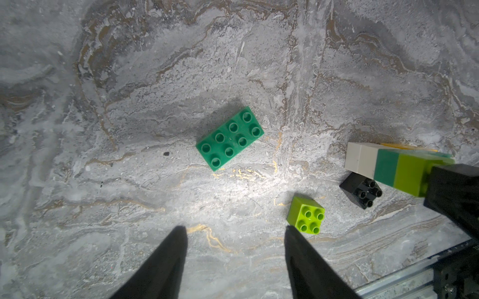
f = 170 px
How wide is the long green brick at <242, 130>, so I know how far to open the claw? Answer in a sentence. Width-wise, the long green brick at <242, 130> comes in at 3.1 centimeters.
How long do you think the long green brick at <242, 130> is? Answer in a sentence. The true length of the long green brick at <242, 130>, not its pixel size, is 6.2 centimeters.
